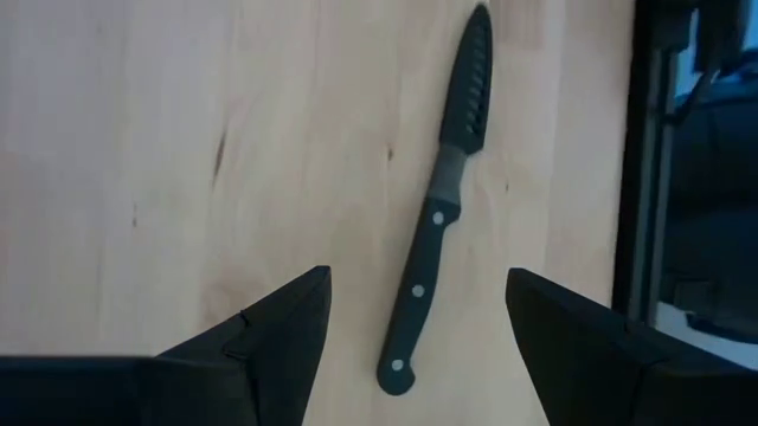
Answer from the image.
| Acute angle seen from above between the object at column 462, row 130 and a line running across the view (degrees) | 76° |
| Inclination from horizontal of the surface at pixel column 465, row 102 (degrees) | 7° |
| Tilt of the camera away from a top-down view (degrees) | 8° |
